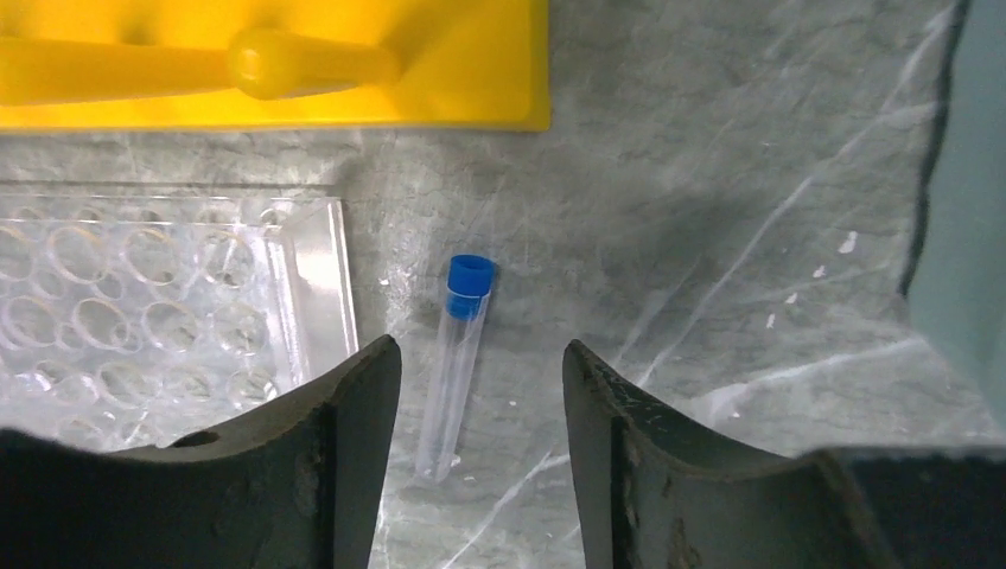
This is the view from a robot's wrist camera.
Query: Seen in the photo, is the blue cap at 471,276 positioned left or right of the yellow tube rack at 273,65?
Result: Right
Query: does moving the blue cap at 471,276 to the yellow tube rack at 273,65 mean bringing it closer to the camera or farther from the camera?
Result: Closer
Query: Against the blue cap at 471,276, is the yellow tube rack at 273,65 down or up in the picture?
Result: Up
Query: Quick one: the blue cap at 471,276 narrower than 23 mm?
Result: Yes
